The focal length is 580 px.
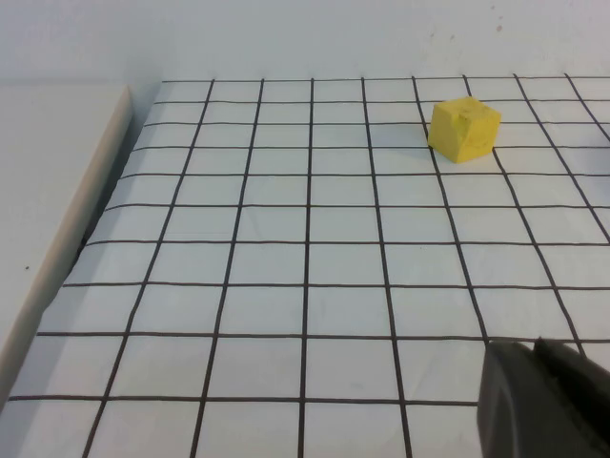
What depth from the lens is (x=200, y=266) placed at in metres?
0.419

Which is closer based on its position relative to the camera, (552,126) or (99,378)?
(99,378)

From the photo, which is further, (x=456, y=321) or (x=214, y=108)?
(x=214, y=108)

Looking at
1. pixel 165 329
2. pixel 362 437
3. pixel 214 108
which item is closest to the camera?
pixel 362 437

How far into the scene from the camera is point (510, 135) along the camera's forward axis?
1.822 ft

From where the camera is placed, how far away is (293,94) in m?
0.620

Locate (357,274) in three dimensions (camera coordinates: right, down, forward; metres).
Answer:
(0.036, 0.028, 0.414)

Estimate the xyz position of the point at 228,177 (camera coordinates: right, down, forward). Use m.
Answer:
(-0.069, -0.049, 0.504)

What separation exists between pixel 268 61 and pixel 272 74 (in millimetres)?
17

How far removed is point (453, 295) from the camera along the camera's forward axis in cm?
39.9

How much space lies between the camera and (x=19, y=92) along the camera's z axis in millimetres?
614

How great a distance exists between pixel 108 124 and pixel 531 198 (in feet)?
1.300

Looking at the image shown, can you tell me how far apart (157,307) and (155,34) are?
34.1cm

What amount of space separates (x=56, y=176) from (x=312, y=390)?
0.980ft

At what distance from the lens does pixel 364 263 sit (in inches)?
16.63

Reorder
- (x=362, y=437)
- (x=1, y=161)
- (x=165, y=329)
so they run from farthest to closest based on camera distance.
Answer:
(x=1, y=161) → (x=165, y=329) → (x=362, y=437)

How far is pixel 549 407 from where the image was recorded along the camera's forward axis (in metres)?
0.085

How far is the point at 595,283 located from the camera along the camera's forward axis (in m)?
0.410

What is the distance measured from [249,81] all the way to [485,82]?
0.853 feet

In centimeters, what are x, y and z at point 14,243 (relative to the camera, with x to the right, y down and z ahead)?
(-21.4, 0.7, 42.7)

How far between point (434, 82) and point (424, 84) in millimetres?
12

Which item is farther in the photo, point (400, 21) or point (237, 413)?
point (400, 21)

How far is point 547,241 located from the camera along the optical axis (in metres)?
0.441
